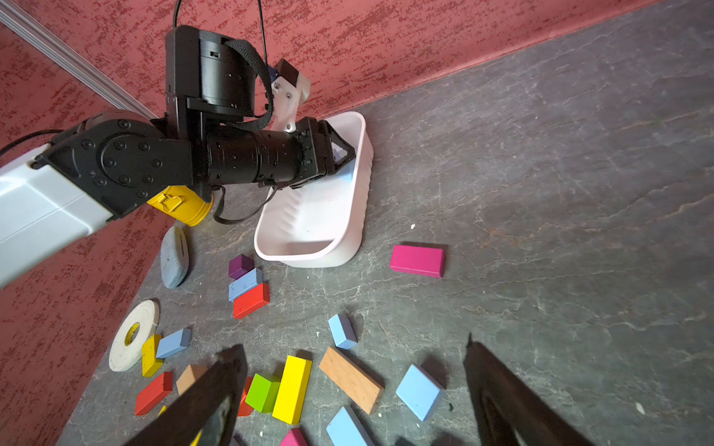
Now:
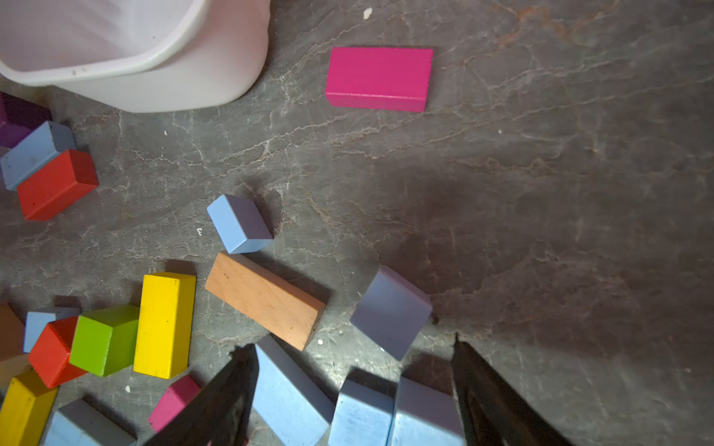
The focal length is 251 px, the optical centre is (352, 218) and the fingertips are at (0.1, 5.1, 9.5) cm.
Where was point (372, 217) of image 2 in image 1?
[413, 335]
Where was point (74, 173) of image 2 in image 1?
[262, 295]
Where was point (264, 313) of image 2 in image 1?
[349, 386]
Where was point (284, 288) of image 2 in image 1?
[362, 373]
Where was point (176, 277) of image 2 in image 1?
[304, 359]
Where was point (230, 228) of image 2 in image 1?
[338, 332]
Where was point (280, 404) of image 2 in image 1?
out of view
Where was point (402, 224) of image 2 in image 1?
[430, 341]
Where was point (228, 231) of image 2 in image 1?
[337, 334]
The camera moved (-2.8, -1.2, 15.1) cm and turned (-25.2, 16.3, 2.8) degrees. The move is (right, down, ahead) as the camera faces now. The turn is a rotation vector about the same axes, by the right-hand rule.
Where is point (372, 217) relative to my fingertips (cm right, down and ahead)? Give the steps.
Same point in image 1: (413, 335)
Lens distortion: small
With the camera's turn undone = (413, 335) rotated by (25.2, -16.3, -2.8) degrees = (340, 214)
Shift in x = 340 - 372 = -32 px
Pixels from centre = 340 - 352 = -12 px
Depth = (focal length · move right - pixels from centre · move ahead) / shift = (251 · (-2.8) - (-12) · 15.1) / (-32) = (-702.8 - (-181.2)) / (-32) = -521.6 / (-32) = 16.3 cm
Right of the camera = (x - centre x) · depth / focal length = (372 - 352) · 16.3 / 251 = 1.3 cm
Down from the camera = (y - centre y) · depth / focal length = (217 - 218) · 16.3 / 251 = -0.1 cm
Offset = (right, down, depth) - fingertips = (1.3, -0.1, 16.3) - (0.1, 5.1, 9.5) = (1.2, -5.2, 6.8) cm
Between the fingers? no
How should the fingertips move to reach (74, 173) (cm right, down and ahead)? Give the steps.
Same point in image 1: (262, 295)
Lens distortion: small
With the camera's turn undone = (262, 295) rotated by (25.2, -16.3, -2.8) degrees = (177, 191)
Shift in x = 177 - 74 = 103 px
Pixels from centre = 177 - 352 = -175 px
Depth = (focal length · move right - pixels from centre · move ahead) / shift = (251 · (-2.8) - (-175) · 15.1) / 103 = (-702.8 - (-2642.5)) / 103 = 1939.7 / 103 = 18.8 cm
Right of the camera ≈ -21.0 cm
Down from the camera ≈ -3.2 cm
Offset = (right, down, depth) - fingertips = (-21.0, -3.2, 18.8) - (0.1, 5.1, 9.5) = (-21.1, -8.3, 9.3) cm
Between the fingers? no
